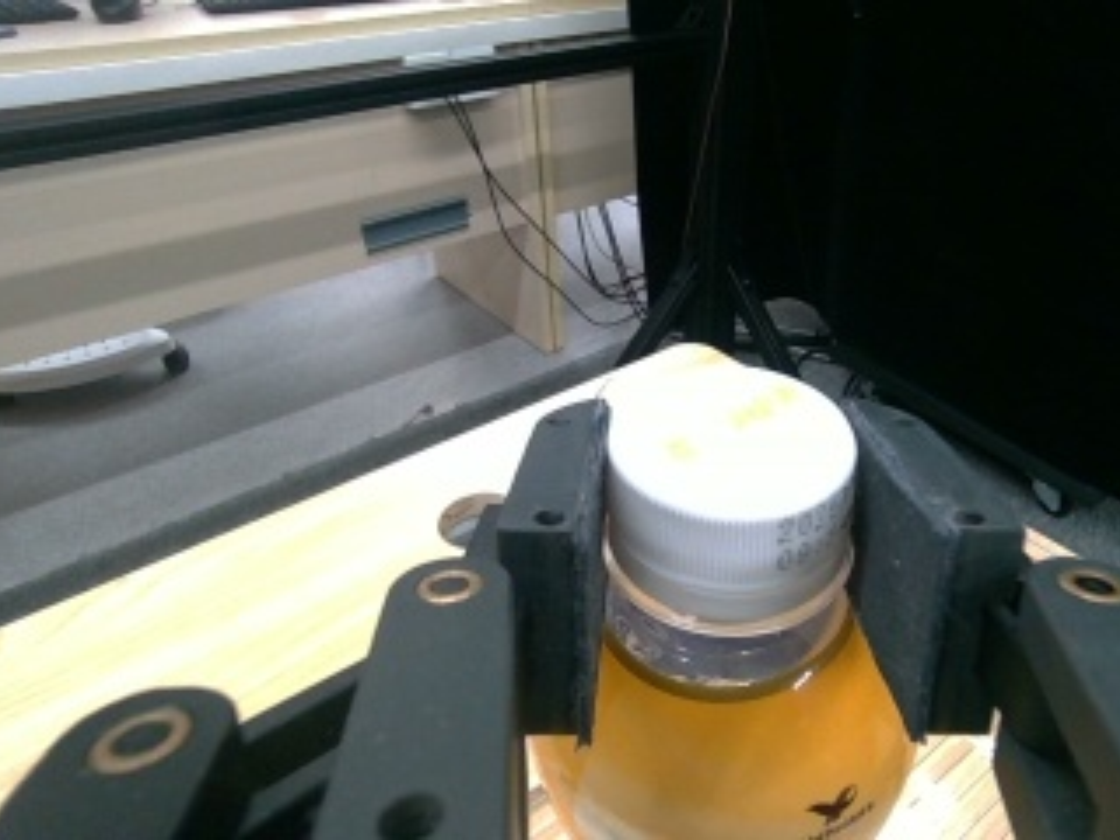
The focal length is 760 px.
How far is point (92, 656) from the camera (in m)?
0.380
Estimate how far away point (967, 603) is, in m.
0.074
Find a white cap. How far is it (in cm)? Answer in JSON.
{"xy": [729, 439], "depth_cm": 9.1}
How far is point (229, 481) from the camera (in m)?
1.410
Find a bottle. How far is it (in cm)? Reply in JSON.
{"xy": [750, 733], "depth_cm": 8.6}
